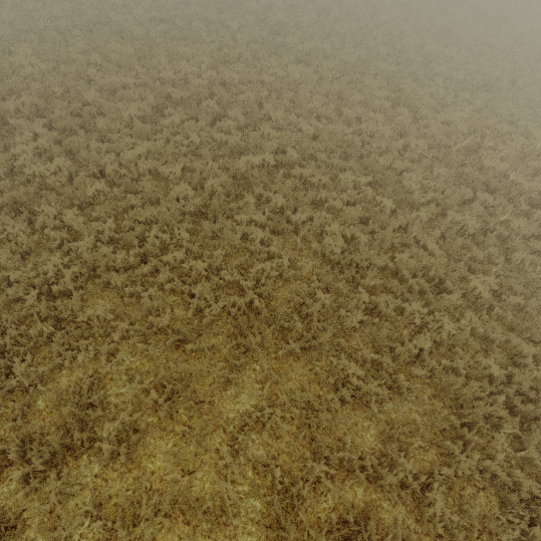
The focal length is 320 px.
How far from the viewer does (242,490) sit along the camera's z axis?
17.4 ft

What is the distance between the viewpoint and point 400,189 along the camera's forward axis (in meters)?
9.76

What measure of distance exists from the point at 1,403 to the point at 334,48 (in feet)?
66.4

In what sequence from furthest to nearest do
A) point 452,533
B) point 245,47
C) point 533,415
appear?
point 245,47 → point 533,415 → point 452,533

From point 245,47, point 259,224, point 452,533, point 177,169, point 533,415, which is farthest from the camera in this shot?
point 245,47

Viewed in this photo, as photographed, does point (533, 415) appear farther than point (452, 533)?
Yes

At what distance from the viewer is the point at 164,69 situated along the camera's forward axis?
41.3 feet

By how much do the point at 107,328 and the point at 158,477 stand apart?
2841 mm

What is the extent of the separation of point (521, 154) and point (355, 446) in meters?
11.7

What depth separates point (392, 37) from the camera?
59.2 feet

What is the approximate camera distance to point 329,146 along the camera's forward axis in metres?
10.7

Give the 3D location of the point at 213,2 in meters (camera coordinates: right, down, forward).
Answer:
(-3.48, -16.14, 18.66)

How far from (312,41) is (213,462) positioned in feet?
60.1

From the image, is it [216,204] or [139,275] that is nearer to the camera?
[139,275]

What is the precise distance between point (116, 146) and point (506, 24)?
87.0 ft

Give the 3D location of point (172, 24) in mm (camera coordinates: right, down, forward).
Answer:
(-5122, -12737, 15945)

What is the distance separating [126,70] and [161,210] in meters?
8.83

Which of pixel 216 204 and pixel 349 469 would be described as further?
pixel 216 204

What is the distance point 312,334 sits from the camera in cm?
710

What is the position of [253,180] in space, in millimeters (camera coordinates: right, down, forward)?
(-534, -2690, 9438)

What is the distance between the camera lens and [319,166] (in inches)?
414

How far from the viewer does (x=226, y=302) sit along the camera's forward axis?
21.9 ft

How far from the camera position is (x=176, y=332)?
6138 mm
